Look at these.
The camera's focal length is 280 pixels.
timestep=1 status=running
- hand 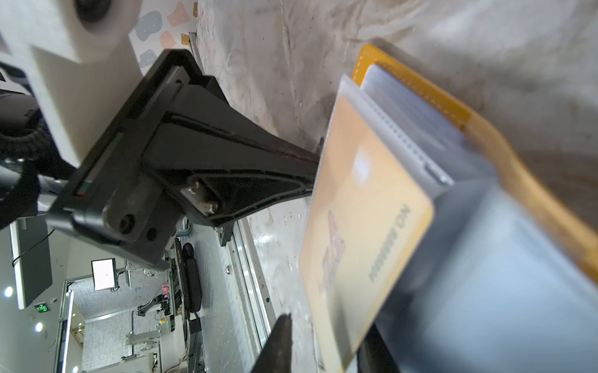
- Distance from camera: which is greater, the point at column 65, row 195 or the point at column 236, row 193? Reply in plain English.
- The point at column 236, row 193 is further.
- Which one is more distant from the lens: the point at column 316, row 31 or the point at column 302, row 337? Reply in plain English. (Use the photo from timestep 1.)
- Looks like the point at column 302, row 337.
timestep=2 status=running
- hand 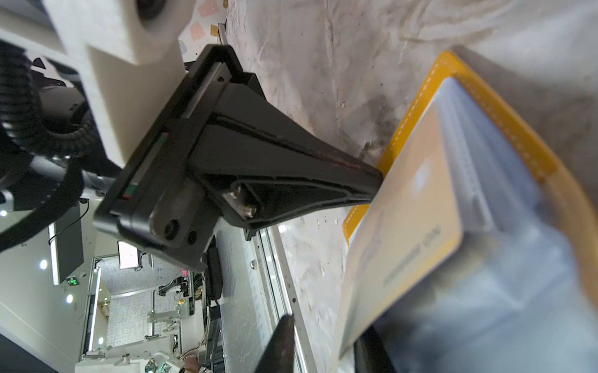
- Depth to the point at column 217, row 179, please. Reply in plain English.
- Estimated at 12.2 cm.
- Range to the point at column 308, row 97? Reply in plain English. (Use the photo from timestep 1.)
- 16.2 cm or so.
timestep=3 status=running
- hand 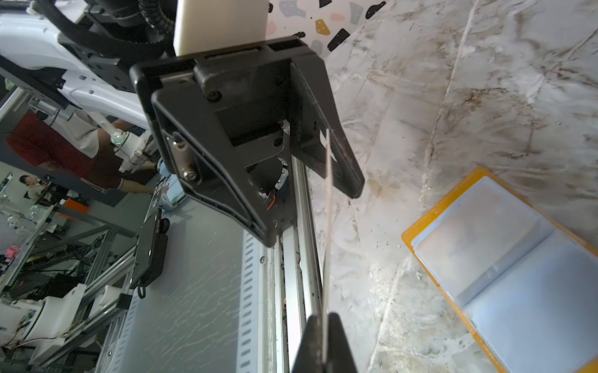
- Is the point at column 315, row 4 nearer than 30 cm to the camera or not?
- no
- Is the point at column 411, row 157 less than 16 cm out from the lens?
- no
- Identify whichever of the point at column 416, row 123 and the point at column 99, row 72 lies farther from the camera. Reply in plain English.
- The point at column 416, row 123 is the farther one.
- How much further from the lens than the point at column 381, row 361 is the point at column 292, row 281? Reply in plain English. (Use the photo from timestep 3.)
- 11.3 cm, approximately.
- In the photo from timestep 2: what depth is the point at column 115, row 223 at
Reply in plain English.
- Around 10.9 cm.
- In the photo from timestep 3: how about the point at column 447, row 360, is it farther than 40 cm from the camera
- no
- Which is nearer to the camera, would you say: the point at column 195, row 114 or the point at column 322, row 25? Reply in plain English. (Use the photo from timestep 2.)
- the point at column 195, row 114
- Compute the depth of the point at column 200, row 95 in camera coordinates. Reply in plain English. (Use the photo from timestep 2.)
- Close to 13.7 cm.
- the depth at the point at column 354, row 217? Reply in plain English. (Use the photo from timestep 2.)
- 15.0 cm, roughly.
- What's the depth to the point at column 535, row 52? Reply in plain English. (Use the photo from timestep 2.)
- The depth is 6.8 cm.
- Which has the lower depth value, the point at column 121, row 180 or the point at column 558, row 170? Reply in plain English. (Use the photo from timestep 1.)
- Looks like the point at column 558, row 170.
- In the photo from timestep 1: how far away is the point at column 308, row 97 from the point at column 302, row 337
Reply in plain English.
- Roughly 15.0 cm in a straight line.
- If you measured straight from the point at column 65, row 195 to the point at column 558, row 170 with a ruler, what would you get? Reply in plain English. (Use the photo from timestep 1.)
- roughly 16.5 cm
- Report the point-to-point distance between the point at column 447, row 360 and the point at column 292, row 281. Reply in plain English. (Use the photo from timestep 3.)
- Somewhere around 19.5 cm.
